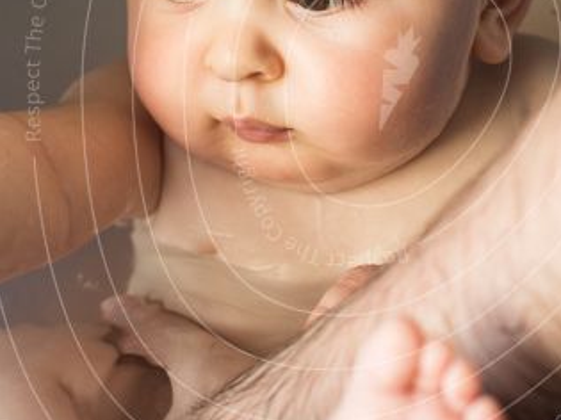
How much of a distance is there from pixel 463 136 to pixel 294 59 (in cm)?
7

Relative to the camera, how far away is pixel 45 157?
0.46m

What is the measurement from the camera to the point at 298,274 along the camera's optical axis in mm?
450

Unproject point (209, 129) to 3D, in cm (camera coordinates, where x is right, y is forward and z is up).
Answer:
(-2, 43, 2)

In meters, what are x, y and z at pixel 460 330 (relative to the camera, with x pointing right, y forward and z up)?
(0.05, 0.39, -0.03)

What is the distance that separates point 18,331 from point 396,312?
114 mm

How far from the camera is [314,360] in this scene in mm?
403

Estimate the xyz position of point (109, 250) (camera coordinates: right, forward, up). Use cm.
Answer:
(-5, 47, -1)

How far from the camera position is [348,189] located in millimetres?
444

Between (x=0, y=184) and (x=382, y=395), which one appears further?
(x=0, y=184)

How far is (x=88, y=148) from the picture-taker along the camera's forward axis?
18.5 inches

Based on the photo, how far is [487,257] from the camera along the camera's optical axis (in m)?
0.39

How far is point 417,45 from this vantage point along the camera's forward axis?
16.5 inches

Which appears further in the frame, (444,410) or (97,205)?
(97,205)

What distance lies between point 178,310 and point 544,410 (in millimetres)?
125

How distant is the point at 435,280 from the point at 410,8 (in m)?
0.08

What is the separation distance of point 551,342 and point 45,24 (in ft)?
0.70

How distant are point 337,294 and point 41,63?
0.14 metres

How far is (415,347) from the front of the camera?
0.38 meters

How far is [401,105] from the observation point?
43cm
